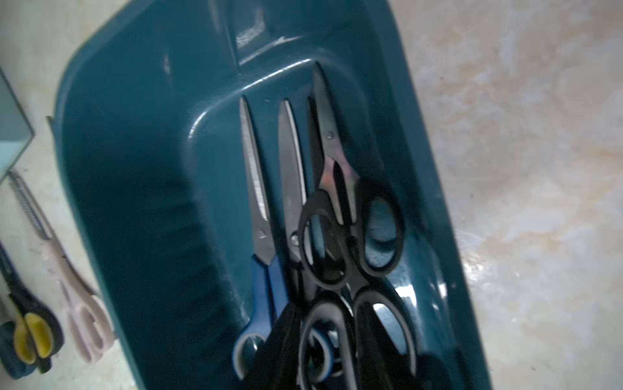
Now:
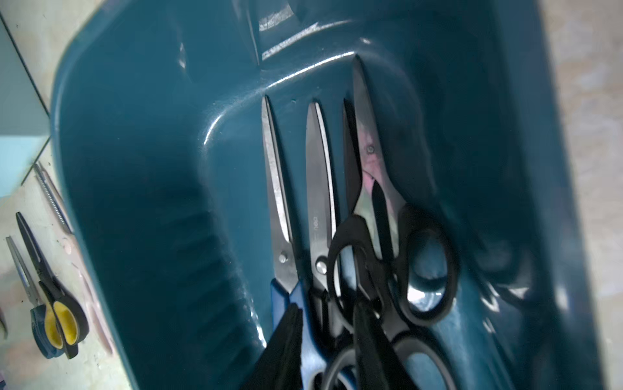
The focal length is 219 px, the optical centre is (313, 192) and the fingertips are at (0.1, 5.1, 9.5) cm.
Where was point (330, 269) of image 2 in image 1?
[301, 237]
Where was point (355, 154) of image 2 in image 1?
[318, 140]
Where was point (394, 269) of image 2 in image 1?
[353, 232]
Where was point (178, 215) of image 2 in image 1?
[164, 203]
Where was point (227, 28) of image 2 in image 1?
[208, 39]
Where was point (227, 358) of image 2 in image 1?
[211, 336]
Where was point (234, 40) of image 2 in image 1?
[214, 48]
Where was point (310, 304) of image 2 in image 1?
[287, 274]
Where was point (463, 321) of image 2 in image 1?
[410, 272]
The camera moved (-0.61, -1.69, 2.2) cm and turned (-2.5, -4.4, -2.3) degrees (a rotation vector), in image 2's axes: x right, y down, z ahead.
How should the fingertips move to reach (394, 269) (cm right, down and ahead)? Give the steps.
Match in image 1: (353, 232)
Lens distortion: small
Without the rotation = (353, 232) rotated by (2.5, 4.4, 2.3) degrees = (369, 225)
Disparity in y = 225 - 269 = -44 px
Pixels from centre = 225 - 192 = 33 px
Depth = (focal length · move down - pixels from centre · move ahead) / disparity = (219 · (-1.69) - 33 · 2.2) / (-44) = (-370.11 - 72.6) / (-44) = -442.71 / (-44) = 10.1 cm
Right of the camera ≈ 3.7 cm
Down from the camera ≈ 3.3 cm
Offset = (right, down, depth) - fingertips = (3.7, 3.3, 10.1) - (0.1, 5.1, 9.5) = (3.6, -1.8, 0.6) cm
Would the fingertips close on that exact spot? maybe
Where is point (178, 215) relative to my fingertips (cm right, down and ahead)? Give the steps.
Match in image 1: (164, 203)
Lens distortion: small
Without the rotation = (164, 203) rotated by (2.5, 4.4, 2.3) degrees = (187, 188)
Disparity in y = 188 - 215 = -27 px
Pixels from centre = 188 - 192 = -4 px
Depth = (focal length · move down - pixels from centre · move ahead) / disparity = (219 · (-1.69) - (-4) · 2.2) / (-27) = (-370.11 - (-8.8)) / (-27) = -361.31 / (-27) = 13.4 cm
Right of the camera = (x - centre x) · depth / focal length = (178 - 313) · 13.4 / 219 = -8.3 cm
Down from the camera = (y - centre y) · depth / focal length = (215 - 192) · 13.4 / 219 = 1.4 cm
Offset = (right, down, depth) - fingertips = (-8.3, 1.4, 13.4) - (0.1, 5.1, 9.5) = (-8.4, -3.7, 3.9) cm
Would the fingertips close on that exact spot? no
